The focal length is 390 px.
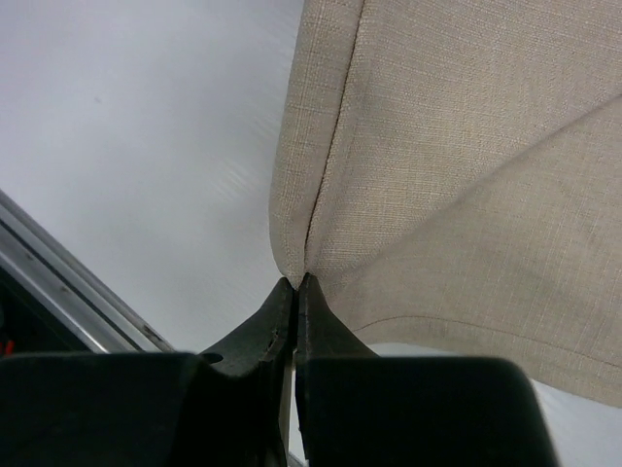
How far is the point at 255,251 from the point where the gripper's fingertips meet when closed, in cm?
9.5

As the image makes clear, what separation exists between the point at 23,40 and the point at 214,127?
163 millimetres

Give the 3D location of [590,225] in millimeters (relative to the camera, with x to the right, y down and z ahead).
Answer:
(132, -5, 180)

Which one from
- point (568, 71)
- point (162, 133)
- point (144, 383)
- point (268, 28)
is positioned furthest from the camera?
point (162, 133)

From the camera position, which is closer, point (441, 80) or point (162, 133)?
point (441, 80)

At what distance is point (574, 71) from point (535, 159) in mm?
40

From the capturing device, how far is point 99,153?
0.261 metres

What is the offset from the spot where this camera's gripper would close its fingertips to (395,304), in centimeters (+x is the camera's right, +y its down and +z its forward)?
(4.8, 1.6, 5.3)

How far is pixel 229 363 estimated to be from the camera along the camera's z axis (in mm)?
70

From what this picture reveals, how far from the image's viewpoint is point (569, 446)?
199 mm

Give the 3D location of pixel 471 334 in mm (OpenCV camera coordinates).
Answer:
(83, 51, 199)

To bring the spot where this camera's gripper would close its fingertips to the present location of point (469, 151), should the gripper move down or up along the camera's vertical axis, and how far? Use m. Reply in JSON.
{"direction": "up", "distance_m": 0.059}

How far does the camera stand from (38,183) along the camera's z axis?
11.14 inches

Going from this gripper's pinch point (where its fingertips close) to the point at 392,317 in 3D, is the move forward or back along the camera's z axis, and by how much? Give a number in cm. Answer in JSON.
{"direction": "forward", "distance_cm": 5.5}

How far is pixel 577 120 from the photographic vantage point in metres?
0.176

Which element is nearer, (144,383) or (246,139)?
(144,383)

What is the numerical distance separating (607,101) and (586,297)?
0.091m

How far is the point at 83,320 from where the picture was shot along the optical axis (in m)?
0.280

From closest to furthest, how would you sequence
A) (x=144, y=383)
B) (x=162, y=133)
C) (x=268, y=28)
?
(x=144, y=383)
(x=268, y=28)
(x=162, y=133)

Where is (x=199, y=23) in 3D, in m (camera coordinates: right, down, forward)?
(-0.068, -0.127, 0.227)

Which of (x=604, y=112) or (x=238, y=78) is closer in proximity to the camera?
(x=604, y=112)

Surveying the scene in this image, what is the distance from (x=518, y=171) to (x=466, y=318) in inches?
3.06

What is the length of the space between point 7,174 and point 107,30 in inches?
5.53

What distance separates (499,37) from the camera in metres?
0.173

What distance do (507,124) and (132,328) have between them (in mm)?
266

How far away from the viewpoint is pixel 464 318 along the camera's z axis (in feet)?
0.653

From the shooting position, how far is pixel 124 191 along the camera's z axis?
10.22 inches
